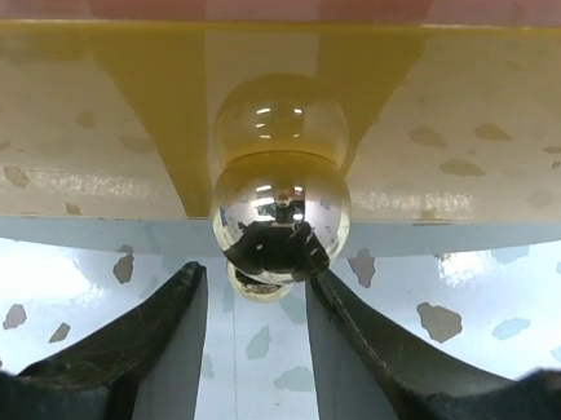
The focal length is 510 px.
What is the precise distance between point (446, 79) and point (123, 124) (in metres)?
0.052

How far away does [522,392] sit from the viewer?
0.036m

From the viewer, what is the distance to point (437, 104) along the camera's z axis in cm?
7.8

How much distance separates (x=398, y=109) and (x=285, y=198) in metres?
0.023

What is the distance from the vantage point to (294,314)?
0.699ft

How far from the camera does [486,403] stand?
4.2 centimetres

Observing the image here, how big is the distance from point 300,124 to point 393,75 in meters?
0.017

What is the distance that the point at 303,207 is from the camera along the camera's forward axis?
84 millimetres

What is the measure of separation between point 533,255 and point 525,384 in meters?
0.209

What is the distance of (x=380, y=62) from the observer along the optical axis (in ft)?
0.223

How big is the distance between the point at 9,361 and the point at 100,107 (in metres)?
0.167

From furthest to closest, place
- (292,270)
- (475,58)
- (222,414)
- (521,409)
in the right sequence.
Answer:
(222,414) > (292,270) > (475,58) > (521,409)

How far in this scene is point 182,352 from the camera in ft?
0.350

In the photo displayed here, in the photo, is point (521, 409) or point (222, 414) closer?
point (521, 409)

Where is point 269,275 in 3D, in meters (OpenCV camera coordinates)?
(-0.002, 0.011, 0.089)

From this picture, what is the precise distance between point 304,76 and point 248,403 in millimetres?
166

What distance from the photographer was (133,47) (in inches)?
2.55

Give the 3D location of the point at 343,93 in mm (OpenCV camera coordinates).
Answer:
(9, -17, 75)

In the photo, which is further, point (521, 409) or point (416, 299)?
point (416, 299)

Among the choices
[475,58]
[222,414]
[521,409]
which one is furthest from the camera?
[222,414]

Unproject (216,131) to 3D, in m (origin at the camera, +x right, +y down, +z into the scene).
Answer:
(-0.011, -0.013, 0.085)

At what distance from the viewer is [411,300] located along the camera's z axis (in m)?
0.217
